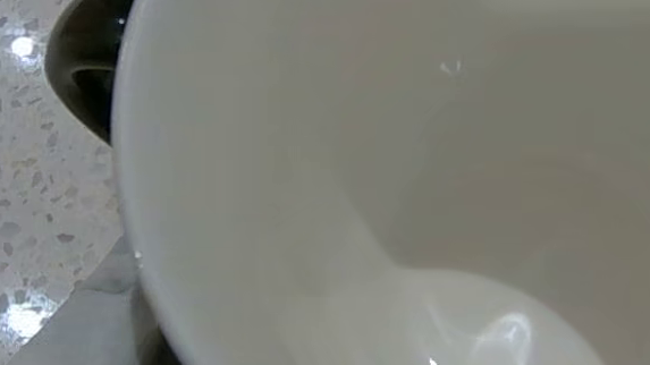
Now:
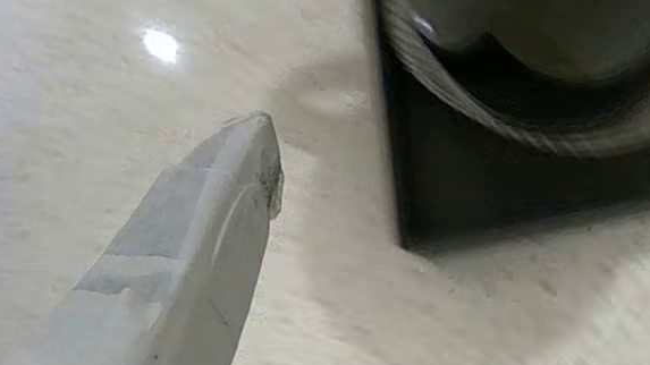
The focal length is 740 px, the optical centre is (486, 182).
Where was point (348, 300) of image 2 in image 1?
out of view
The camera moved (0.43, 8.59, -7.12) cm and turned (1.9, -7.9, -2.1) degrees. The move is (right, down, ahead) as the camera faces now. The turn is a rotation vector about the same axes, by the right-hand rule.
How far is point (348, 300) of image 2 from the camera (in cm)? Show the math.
Match in image 1: out of view, so can't triangulate
Depth by eye ≈ 21.0 cm
